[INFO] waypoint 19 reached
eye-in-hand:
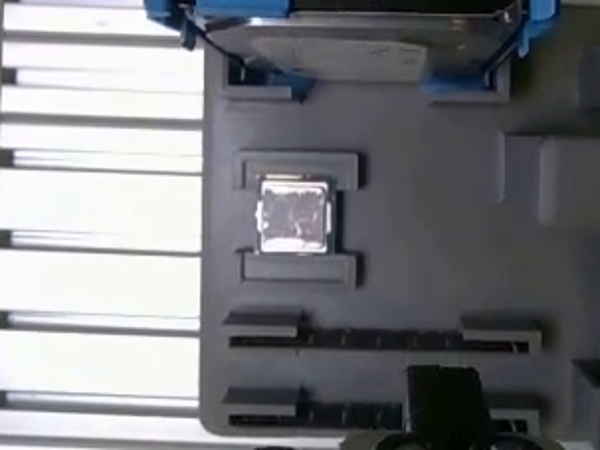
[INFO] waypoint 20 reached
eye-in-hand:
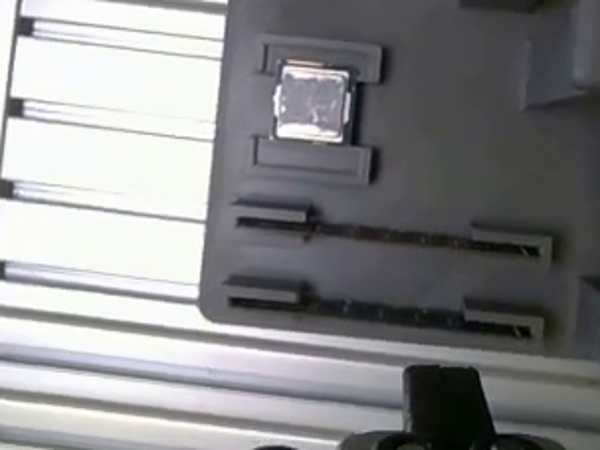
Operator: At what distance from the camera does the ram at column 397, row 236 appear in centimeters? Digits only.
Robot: 36.2
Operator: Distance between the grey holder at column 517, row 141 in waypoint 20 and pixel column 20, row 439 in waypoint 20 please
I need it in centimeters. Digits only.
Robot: 27.9
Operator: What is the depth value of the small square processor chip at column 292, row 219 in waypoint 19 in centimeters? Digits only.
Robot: 36.2
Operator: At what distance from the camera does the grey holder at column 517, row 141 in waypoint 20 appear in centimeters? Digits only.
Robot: 35.4
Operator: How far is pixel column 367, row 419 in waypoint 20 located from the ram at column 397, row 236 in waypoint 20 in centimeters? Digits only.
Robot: 9.1
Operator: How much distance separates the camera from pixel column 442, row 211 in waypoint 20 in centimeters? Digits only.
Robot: 36.1
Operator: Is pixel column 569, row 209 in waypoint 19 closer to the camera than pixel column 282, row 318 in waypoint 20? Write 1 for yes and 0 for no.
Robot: 1
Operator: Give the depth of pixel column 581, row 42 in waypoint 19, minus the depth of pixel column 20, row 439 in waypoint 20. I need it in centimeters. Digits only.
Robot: -5.5
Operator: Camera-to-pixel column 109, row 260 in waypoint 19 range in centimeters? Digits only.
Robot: 39.4
